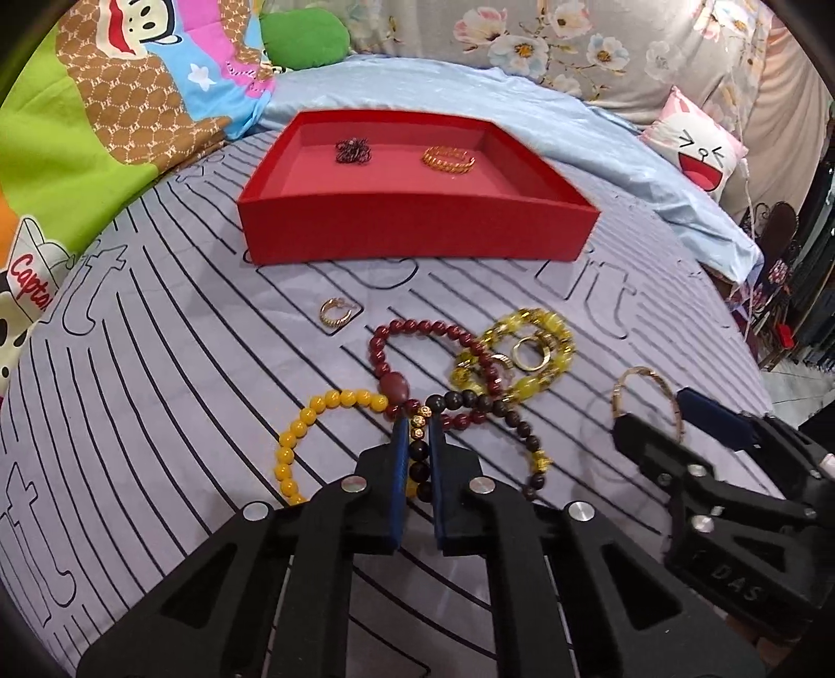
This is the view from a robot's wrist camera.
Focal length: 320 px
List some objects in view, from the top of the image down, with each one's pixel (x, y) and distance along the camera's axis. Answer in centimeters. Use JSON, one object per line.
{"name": "light blue blanket", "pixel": [559, 126], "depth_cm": 46.7}
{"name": "black hair clip", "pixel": [352, 150], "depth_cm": 29.6}
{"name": "red box", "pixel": [299, 204], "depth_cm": 15.6}
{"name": "gold ring", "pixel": [338, 303], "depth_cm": 17.5}
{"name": "yellow bead bracelet", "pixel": [288, 439], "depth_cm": 12.5}

